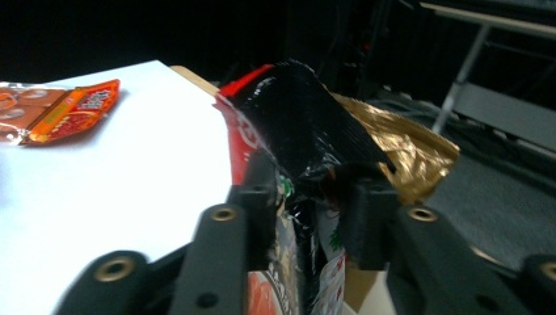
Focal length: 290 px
1. How much farther away does the spot at <476, 109> sit than the spot at <295, 202>? Answer in a sentence.
Relative to the camera, the spot at <476, 109> is deeper than the spot at <295, 202> by 130.0 cm.
2. Check which of the spot at <380, 180> and the spot at <88, 15> is farther from the camera. Answer in a sentence.
Of the pair the spot at <380, 180> and the spot at <88, 15>, the one farther out is the spot at <88, 15>.
3. What is the true 3D distance from the spot at <88, 15> to the spot at <24, 162>? Answer in a sentence.
A string stretched from the spot at <88, 15> to the spot at <24, 162> would measure 97.6 cm.
4. how far is the spot at <380, 180> from the spot at <310, 96> in real life
Answer in a sentence.
Measured point to point, the spot at <310, 96> and the spot at <380, 180> are 5.5 cm apart.
5. Which sits closer to the camera, the spot at <294, 259> or the spot at <310, 96>, in this frame? Answer in a sentence.
The spot at <294, 259> and the spot at <310, 96> differ in depth, and the closer of them is the spot at <294, 259>.
6. Where along the depth axis is the spot at <24, 162>, counting from the camera? Answer in a sentence.
The distance from the camera to the spot at <24, 162> is 38.0 cm.
